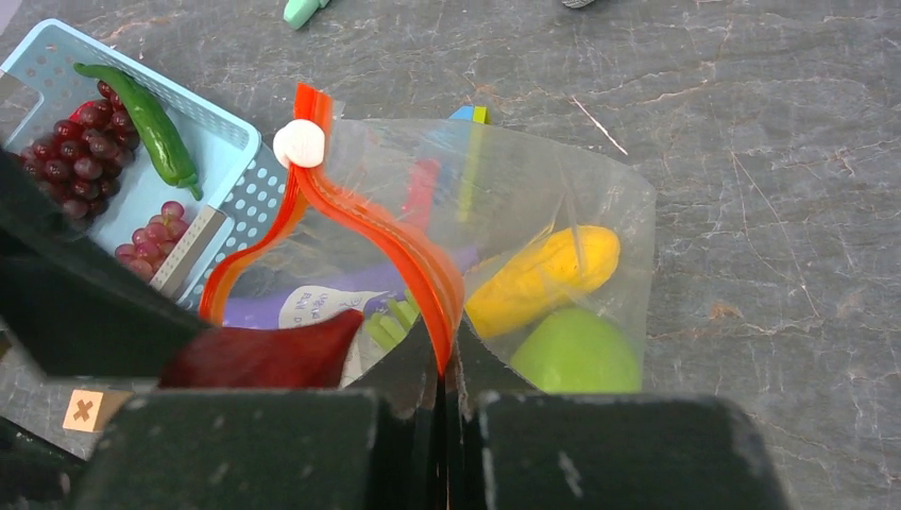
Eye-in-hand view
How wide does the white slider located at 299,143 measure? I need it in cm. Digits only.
1.6
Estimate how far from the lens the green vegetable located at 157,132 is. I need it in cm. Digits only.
40.9
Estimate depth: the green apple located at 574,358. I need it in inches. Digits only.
10.1
